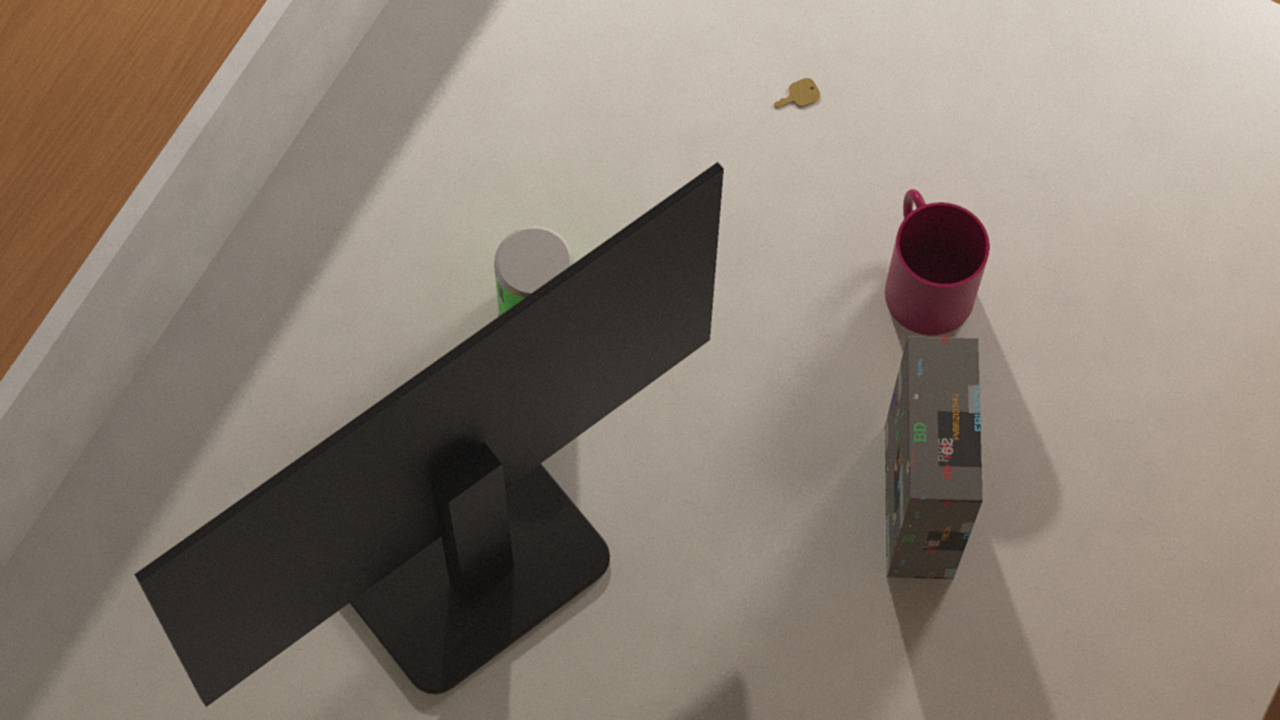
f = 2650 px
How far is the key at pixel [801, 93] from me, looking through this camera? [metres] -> 2.64
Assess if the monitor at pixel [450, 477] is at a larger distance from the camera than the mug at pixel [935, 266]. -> no
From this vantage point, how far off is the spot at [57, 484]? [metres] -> 2.47
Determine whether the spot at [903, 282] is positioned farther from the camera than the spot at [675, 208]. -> yes
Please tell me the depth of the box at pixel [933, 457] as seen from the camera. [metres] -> 2.26
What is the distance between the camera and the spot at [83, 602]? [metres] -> 2.43
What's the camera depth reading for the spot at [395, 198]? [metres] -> 2.59
